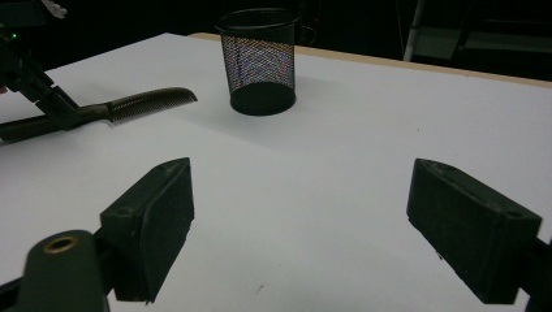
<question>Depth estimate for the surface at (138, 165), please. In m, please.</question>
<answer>0.268 metres</answer>
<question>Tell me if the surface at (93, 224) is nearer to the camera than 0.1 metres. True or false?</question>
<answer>false</answer>
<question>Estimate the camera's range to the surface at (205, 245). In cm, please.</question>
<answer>19.5 centimetres</answer>
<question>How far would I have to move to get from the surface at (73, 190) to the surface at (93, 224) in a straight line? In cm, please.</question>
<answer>5.4 centimetres</answer>
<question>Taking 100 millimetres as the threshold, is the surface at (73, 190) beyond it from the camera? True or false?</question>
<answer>true</answer>
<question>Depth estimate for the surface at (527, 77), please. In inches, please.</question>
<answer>33.7 inches</answer>
